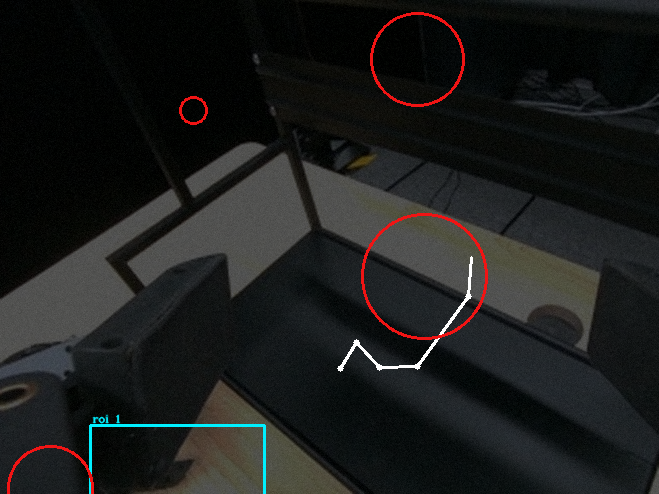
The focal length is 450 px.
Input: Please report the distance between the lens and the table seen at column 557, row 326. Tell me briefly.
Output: That's 367 mm.
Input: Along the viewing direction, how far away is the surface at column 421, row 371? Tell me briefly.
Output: The surface at column 421, row 371 sits about 354 mm away.
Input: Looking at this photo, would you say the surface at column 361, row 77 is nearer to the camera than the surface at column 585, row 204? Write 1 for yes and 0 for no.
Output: 0
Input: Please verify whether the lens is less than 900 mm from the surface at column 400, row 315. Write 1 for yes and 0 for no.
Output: 1
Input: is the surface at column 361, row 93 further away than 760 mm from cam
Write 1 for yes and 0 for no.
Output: 0
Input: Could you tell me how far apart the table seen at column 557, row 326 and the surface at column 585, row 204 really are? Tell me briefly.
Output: Roughly 156 mm.
